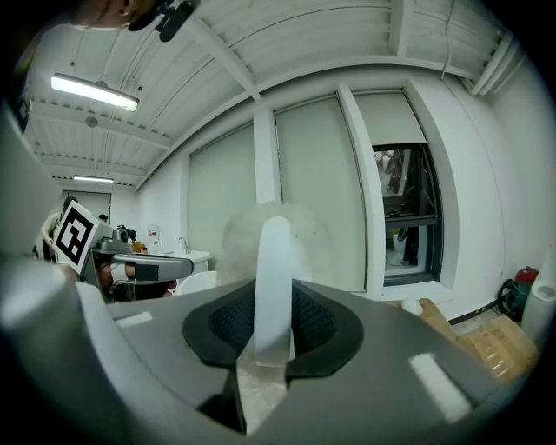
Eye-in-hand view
Of the point at <195, 160> and the point at <328, 142>, the one farther from the camera is the point at <195, 160>.
The point at <260, 171> lies at roughly 1.3 m from the camera.
The distance from the camera to the point at <323, 168> is 1.2 m.
A string stretched from the point at <200, 129> to the point at <323, 168> would measure 2.1 m.
In this image, the depth of the point at <394, 198> is roughly 1.1 m.
